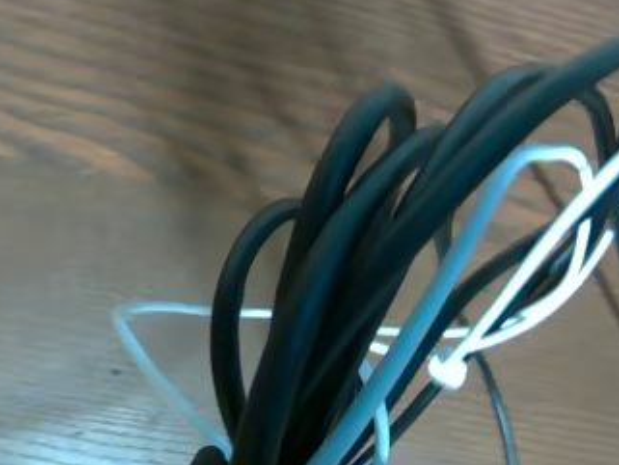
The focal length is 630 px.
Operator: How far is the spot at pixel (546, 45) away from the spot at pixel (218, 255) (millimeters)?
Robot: 202 mm.
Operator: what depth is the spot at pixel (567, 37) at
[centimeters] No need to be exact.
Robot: 34 cm.
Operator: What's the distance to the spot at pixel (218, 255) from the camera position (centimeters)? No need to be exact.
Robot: 29 cm.
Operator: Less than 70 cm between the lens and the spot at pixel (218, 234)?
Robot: Yes.
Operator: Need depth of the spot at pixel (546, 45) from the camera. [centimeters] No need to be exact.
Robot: 34 cm.
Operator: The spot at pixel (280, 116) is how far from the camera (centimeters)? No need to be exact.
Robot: 30 cm.
